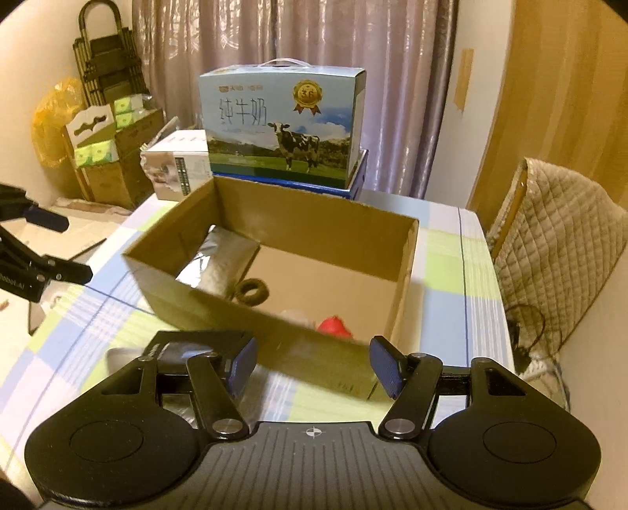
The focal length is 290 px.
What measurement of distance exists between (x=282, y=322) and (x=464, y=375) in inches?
7.75

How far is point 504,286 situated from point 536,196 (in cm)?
24.9

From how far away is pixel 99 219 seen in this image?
1.058 metres

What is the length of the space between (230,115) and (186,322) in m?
0.352

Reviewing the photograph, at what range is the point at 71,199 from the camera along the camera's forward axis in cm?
119.8

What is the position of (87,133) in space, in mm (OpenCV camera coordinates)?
(-1165, -717, 1055)

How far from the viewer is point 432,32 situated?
34.18 inches

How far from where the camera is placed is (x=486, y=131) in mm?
530

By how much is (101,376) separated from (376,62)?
148.5cm

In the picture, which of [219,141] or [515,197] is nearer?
[219,141]

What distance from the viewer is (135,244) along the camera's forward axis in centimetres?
33.4

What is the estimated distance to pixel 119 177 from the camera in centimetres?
102.6

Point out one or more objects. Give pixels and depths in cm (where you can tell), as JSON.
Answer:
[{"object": "open cardboard box", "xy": [259, 326], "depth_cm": 28.2}, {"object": "red-capped clear bottle", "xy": [334, 326]}, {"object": "milk carton case", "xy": [283, 126], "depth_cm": 44.1}, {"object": "brown ring", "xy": [253, 291]}, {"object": "silver foil pouch", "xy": [216, 263], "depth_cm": 42.4}, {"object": "dark flat packet", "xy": [192, 345], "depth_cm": 29.5}]

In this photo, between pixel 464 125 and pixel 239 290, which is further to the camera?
pixel 464 125

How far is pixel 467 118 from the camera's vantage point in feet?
2.285

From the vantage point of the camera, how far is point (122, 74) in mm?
1276

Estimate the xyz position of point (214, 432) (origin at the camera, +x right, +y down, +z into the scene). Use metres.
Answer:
(-0.022, 0.035, 0.055)

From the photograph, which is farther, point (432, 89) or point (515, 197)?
point (432, 89)
